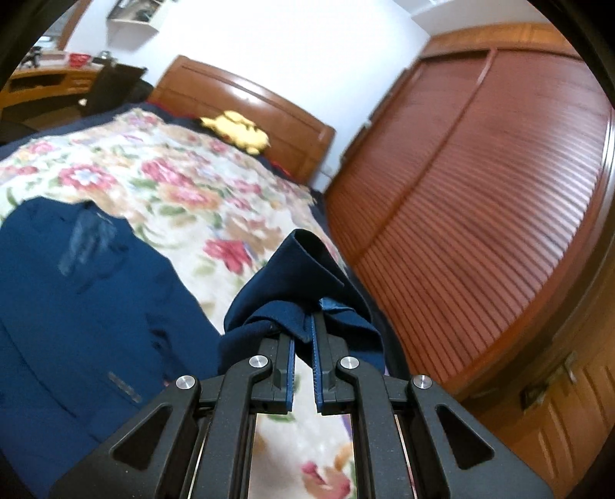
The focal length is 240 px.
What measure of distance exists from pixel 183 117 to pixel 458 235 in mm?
1635

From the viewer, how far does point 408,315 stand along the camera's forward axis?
65.5 cm

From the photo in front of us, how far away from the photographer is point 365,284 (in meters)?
0.89

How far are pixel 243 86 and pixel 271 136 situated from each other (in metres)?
0.47

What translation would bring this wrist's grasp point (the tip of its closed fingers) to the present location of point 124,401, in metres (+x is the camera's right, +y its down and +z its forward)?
(-0.222, 0.148, 0.061)

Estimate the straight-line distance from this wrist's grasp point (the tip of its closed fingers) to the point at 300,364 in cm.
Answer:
34.6

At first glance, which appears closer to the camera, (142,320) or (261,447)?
(261,447)

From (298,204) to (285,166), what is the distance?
586 millimetres

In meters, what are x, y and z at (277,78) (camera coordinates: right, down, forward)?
(-0.179, -1.337, 1.426)

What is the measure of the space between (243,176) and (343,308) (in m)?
1.22

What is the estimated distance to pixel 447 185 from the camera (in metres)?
0.69

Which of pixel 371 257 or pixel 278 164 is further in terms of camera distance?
pixel 278 164

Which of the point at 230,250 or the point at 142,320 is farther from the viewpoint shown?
the point at 230,250

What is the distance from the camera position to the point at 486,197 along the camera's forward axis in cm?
52.7

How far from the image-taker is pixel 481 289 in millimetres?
469

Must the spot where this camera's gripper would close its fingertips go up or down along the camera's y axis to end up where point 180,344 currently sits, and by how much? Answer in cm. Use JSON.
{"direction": "down", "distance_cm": 9.3}

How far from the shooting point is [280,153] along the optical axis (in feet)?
5.38

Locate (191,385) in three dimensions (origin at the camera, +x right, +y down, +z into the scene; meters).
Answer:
(-0.035, 0.042, 0.061)

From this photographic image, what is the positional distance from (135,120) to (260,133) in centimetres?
83.4

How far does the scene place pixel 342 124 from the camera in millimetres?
1691

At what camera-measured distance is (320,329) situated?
95mm

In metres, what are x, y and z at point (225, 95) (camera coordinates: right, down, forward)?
(-0.551, -1.157, 1.370)

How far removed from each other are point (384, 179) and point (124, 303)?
1129 mm

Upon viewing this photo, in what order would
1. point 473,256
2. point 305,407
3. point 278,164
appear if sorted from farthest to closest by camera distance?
point 278,164
point 473,256
point 305,407

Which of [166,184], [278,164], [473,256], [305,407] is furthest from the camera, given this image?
[278,164]

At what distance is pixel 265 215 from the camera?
914mm

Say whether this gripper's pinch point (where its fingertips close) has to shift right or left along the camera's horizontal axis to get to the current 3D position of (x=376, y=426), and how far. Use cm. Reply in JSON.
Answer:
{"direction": "right", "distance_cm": 1.8}
